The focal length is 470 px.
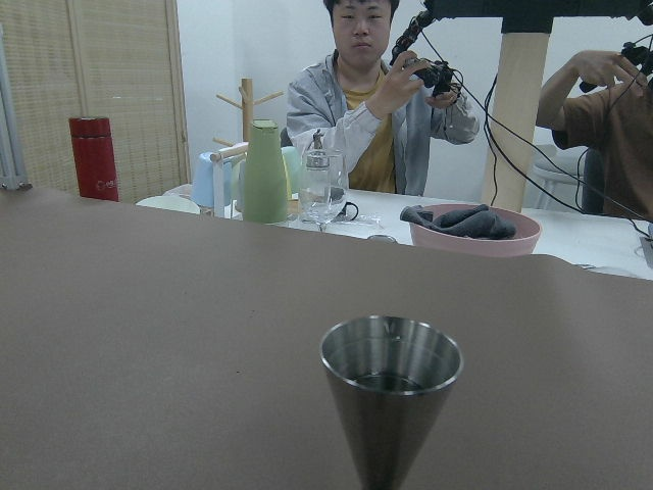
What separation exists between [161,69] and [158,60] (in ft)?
0.11

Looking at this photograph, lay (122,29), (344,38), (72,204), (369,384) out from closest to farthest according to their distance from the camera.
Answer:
1. (369,384)
2. (72,204)
3. (344,38)
4. (122,29)

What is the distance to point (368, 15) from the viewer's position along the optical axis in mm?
1138

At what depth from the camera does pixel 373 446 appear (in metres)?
0.16

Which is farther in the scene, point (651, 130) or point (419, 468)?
point (651, 130)

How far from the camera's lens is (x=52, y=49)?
4.609 feet

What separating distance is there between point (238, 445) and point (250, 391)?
5.0 cm

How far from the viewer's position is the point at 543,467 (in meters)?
0.26

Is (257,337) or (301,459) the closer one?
(301,459)

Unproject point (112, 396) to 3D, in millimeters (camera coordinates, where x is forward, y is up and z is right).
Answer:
(310, -98, -140)

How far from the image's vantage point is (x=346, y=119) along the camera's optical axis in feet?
3.96

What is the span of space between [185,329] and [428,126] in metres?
1.05

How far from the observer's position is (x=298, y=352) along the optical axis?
365mm

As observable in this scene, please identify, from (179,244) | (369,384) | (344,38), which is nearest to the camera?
(369,384)

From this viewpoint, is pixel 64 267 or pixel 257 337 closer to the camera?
pixel 257 337

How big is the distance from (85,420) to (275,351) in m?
0.14

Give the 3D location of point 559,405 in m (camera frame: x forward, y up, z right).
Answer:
(0.311, -0.104, 0.153)

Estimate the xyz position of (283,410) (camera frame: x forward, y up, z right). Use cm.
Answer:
(30.1, -10.4, -2.8)

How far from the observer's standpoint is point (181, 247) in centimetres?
57.5

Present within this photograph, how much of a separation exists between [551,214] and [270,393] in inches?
39.88

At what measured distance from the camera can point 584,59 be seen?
111.9 centimetres

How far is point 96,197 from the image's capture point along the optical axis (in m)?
0.82

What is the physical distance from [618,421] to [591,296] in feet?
0.65
